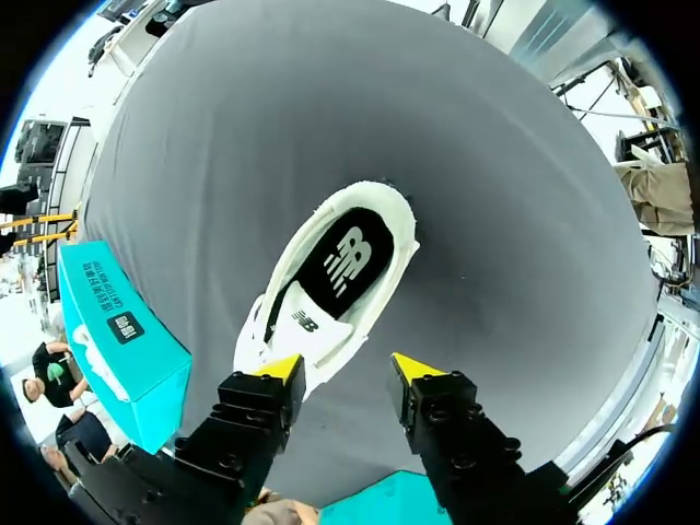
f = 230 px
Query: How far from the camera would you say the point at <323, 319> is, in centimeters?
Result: I'd estimate 15.4 cm.
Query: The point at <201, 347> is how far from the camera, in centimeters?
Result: 27.9 cm or so.
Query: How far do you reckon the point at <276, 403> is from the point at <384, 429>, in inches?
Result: 10.8 in
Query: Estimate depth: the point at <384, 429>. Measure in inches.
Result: I'd estimate 10.4 in.
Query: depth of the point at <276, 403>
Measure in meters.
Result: About 0.069 m from the camera.
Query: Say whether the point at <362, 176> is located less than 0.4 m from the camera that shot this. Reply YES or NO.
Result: YES.
